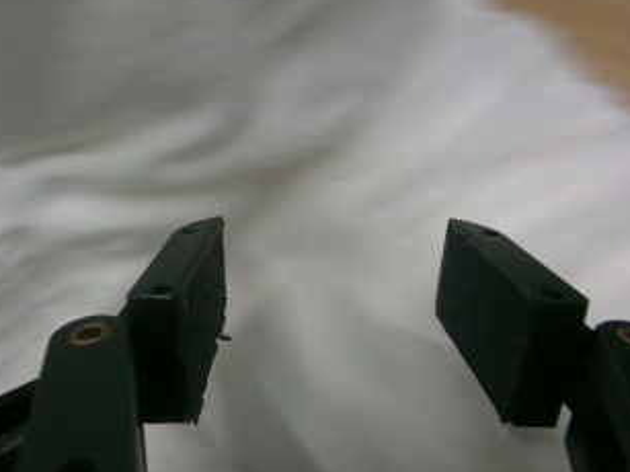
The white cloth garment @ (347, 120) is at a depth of 22.2 cm.
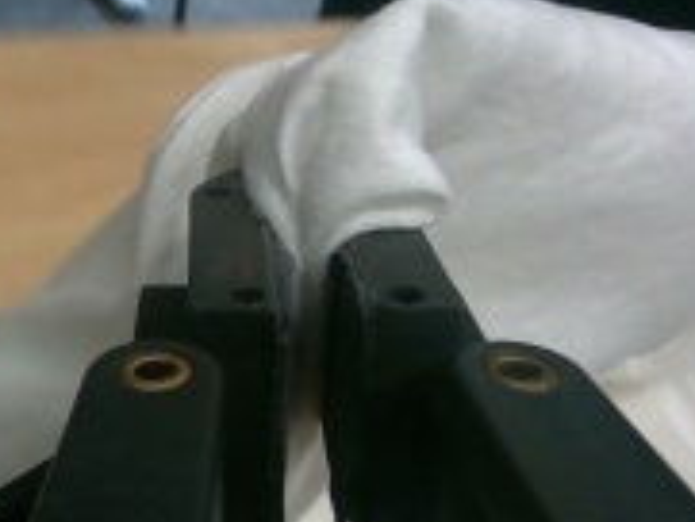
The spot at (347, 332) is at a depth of 8.7 cm.
